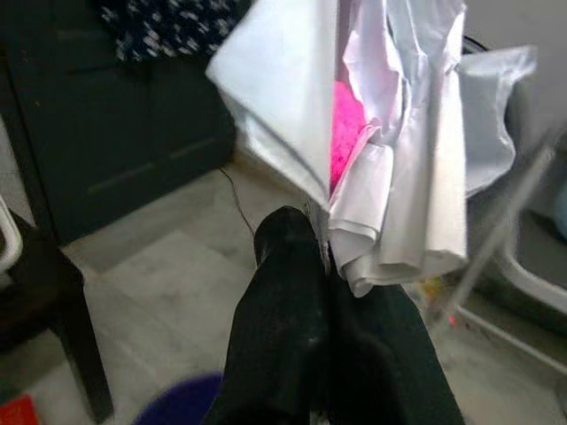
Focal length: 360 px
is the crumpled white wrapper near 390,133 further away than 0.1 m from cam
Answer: No.
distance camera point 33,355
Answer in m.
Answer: Roughly 0.83 m.
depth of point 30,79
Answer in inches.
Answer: Roughly 33 in.
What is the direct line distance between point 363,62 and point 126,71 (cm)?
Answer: Roughly 106 cm.
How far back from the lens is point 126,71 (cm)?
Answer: Roughly 97 cm.
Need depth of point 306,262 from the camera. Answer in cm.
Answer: Roughly 7 cm.
